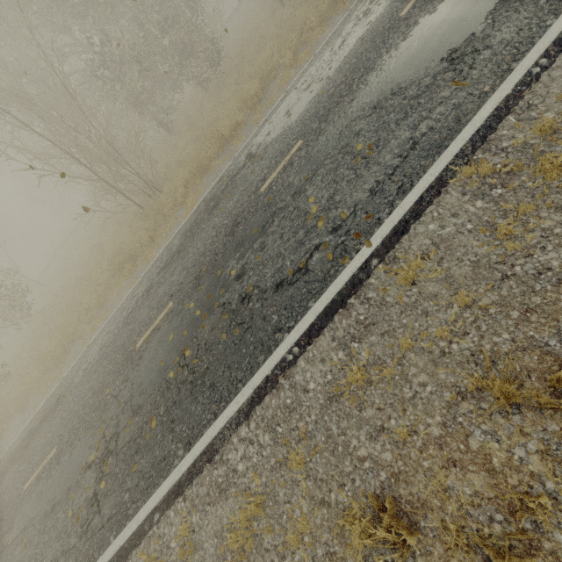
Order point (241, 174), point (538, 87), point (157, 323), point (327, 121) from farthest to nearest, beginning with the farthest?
1. point (241, 174)
2. point (157, 323)
3. point (327, 121)
4. point (538, 87)

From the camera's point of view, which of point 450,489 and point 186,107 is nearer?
point 450,489

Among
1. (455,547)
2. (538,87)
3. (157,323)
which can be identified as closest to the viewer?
(455,547)

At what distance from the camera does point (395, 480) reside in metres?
2.65

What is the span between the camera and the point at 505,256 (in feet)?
9.66

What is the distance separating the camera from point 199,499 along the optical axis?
13.0 feet

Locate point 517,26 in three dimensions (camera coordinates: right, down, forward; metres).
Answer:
(3.42, -3.68, 4.07)

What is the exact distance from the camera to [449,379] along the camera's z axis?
2754mm

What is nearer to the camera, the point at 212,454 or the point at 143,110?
the point at 212,454

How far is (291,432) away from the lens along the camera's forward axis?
11.7 ft

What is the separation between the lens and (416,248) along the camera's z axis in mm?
3633

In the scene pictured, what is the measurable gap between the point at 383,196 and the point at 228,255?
3456mm

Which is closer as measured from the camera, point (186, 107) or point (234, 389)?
point (234, 389)

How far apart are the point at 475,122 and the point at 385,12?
550 centimetres

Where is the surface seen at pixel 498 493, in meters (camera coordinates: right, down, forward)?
(1.68, 1.65, 2.17)

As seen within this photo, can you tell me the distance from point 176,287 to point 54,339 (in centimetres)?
951

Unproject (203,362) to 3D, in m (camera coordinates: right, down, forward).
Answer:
(-1.41, 1.47, 5.09)

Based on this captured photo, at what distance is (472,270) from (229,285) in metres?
4.06

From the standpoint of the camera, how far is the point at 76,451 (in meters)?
6.52

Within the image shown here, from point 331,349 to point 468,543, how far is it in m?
2.08

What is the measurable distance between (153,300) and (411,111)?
24.2 feet

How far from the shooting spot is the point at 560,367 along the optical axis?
2.30 metres

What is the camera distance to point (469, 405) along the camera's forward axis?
256cm
